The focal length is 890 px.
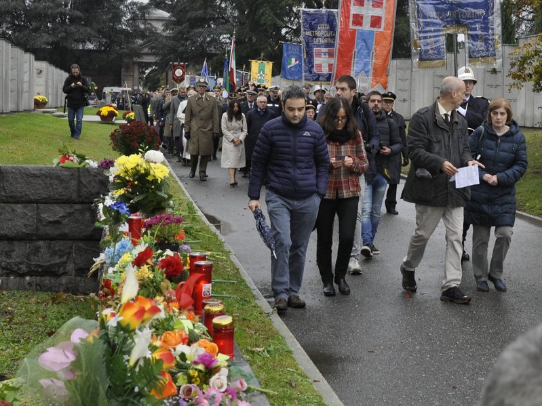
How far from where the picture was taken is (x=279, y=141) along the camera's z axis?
8.51m

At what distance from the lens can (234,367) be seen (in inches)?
163

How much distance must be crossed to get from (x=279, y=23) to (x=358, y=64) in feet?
108

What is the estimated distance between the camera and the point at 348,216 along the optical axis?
9.24 metres

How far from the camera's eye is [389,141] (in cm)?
1221

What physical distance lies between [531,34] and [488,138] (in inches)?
1139

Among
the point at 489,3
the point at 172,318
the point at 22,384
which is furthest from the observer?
the point at 489,3

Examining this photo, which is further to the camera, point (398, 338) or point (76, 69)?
point (76, 69)

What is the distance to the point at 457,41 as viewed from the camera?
47.2 ft

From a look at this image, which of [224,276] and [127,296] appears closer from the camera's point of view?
[127,296]

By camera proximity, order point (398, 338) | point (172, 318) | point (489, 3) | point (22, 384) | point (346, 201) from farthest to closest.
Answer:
point (489, 3) → point (346, 201) → point (398, 338) → point (172, 318) → point (22, 384)

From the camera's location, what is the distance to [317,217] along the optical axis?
9256mm

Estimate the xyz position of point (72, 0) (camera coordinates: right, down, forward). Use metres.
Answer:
(-16.37, -16.77, 74.89)

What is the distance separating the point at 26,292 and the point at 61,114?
3448 cm

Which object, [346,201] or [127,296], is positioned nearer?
[127,296]

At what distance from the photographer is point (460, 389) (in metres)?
6.12

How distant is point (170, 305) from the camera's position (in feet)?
15.1

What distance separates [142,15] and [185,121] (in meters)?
60.9

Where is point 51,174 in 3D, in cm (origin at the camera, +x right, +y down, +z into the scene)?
(-203, -27, 844)

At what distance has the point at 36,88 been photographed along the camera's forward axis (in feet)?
172

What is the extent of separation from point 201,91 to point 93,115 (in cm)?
2792

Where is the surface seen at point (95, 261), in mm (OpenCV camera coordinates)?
(-1271, 429, 6622)

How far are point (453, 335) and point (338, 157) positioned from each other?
2.47 meters
